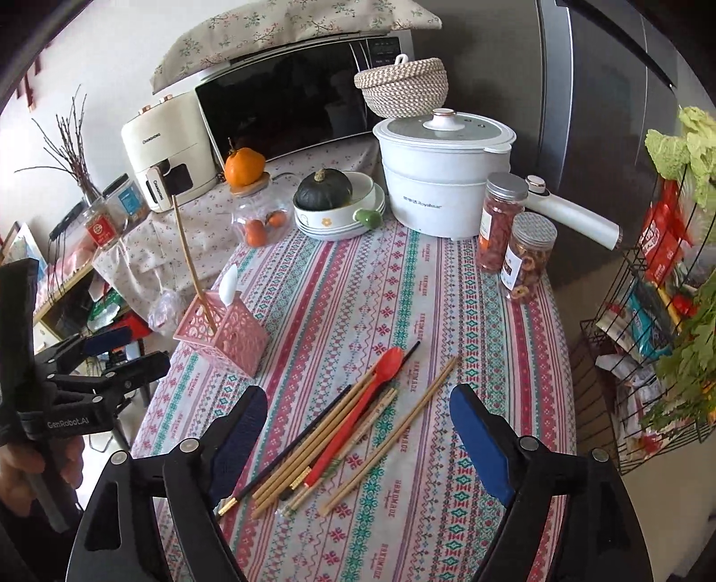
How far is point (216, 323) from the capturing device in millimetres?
349

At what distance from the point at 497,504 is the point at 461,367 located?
0.547ft

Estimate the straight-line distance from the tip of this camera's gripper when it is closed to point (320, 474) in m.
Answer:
0.183

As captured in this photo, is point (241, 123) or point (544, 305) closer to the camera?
point (544, 305)

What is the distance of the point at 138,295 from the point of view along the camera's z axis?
673 millimetres

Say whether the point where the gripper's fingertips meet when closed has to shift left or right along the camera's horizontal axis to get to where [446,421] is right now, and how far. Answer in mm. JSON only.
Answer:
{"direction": "right", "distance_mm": 92}

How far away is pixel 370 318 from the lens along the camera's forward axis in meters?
0.374

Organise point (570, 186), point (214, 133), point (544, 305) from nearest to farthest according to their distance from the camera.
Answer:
point (544, 305) → point (570, 186) → point (214, 133)

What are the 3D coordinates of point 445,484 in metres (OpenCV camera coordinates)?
(0.086, 0.170, 0.230)

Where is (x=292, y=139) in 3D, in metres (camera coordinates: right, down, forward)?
(-0.150, -0.390, 0.512)

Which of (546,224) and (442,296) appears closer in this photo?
(546,224)

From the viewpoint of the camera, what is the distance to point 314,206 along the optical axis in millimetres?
437

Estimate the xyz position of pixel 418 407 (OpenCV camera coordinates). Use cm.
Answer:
(6.4, 10.1, 28.6)

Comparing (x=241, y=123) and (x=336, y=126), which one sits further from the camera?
(x=336, y=126)

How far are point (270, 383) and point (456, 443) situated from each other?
0.778 feet

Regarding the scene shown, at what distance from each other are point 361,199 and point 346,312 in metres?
0.189

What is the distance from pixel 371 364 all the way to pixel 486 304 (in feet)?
0.588

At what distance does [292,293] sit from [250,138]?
375mm

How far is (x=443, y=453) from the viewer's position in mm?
252

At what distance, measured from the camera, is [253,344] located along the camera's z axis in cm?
34.4

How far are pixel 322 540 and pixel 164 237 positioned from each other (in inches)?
29.72

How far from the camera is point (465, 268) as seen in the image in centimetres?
39.9

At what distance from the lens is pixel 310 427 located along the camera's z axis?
291 millimetres

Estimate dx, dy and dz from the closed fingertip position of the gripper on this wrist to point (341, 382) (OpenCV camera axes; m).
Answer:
(-0.023, 0.044, 0.195)

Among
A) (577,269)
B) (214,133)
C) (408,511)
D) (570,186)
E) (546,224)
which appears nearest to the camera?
(408,511)

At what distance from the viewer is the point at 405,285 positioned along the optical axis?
1.308 ft

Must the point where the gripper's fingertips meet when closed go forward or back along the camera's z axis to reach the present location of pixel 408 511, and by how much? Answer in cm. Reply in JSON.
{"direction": "forward", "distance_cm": 9.0}
